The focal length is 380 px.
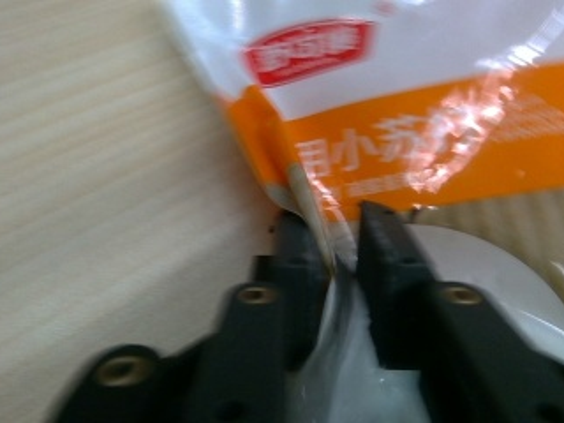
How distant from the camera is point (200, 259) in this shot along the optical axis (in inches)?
4.57

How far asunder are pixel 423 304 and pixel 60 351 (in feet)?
0.304

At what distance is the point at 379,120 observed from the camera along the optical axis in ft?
0.341

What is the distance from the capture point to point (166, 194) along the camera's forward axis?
123 millimetres

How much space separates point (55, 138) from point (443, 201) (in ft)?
0.402

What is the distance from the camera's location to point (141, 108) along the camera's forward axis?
135 mm

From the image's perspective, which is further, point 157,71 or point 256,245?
point 157,71

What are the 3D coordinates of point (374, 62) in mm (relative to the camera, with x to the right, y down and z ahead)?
(28, -44, 112)

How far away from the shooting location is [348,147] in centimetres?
10.3

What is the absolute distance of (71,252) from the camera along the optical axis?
0.113 meters

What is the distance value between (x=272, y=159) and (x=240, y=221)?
0.029 m

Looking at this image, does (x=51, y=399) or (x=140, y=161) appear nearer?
(x=51, y=399)

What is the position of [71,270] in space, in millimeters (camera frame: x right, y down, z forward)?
(-60, 17, 111)

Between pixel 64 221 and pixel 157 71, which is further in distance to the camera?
pixel 157 71

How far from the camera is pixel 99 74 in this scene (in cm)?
13.9

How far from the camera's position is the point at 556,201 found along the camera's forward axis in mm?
109

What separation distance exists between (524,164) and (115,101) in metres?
0.133

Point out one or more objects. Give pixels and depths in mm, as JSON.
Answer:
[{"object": "bag", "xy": [474, 133], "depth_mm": 104}]
